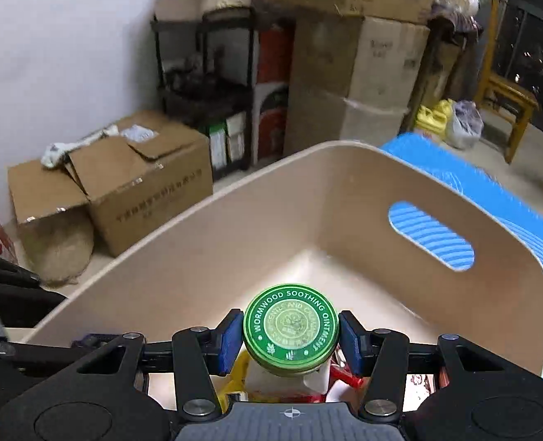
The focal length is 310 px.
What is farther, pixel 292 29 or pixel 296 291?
pixel 292 29

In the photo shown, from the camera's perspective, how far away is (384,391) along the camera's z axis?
0.059m

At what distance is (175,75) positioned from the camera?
922 millimetres

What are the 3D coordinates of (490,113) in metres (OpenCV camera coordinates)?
(1.687, -0.896, 1.881)

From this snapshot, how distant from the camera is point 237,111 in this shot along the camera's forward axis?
971 mm

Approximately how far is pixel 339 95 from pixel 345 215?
0.669m

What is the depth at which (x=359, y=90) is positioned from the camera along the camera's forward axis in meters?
0.802

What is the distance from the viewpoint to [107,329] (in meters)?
0.146

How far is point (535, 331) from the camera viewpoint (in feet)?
0.412

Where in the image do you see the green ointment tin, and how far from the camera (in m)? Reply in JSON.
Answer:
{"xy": [291, 326], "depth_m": 0.120}

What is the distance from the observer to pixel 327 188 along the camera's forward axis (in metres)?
0.248

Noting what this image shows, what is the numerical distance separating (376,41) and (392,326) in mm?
763

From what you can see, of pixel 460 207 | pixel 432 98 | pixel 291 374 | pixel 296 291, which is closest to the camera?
pixel 291 374

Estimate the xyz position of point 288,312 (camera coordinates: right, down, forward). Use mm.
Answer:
(7, 38, 124)

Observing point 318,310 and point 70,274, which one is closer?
point 318,310

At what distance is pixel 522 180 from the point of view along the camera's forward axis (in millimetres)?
1291

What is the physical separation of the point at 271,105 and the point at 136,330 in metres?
0.968

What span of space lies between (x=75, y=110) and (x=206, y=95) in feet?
1.538
